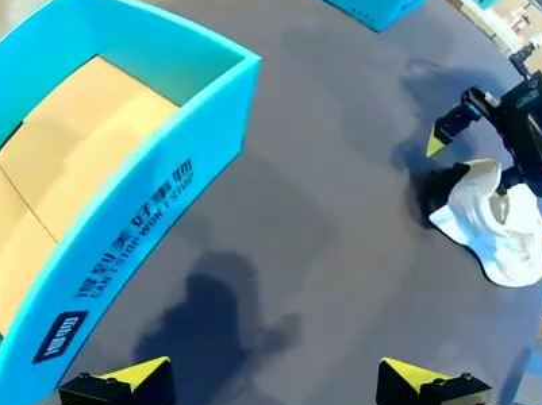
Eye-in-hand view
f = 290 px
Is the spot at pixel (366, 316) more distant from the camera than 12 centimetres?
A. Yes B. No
A
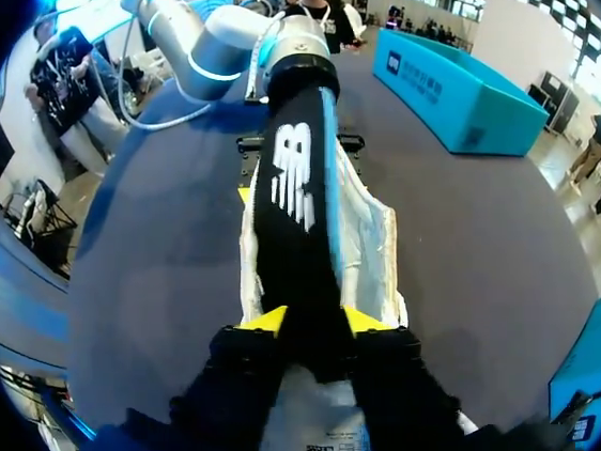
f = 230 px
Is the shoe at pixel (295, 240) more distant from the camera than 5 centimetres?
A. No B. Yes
B
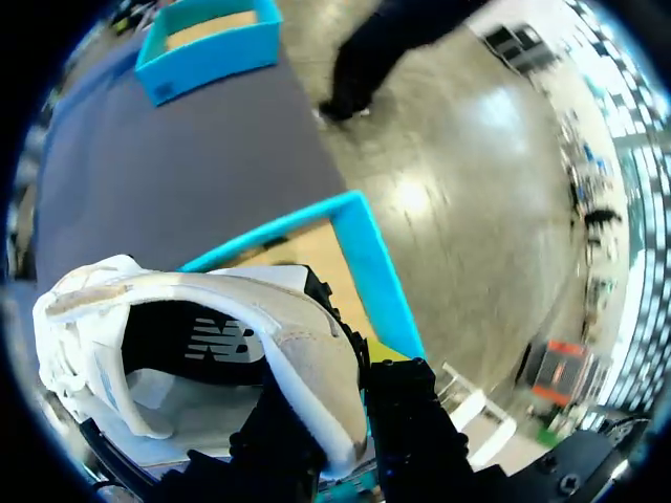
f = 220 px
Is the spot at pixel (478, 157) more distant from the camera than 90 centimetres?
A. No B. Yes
B
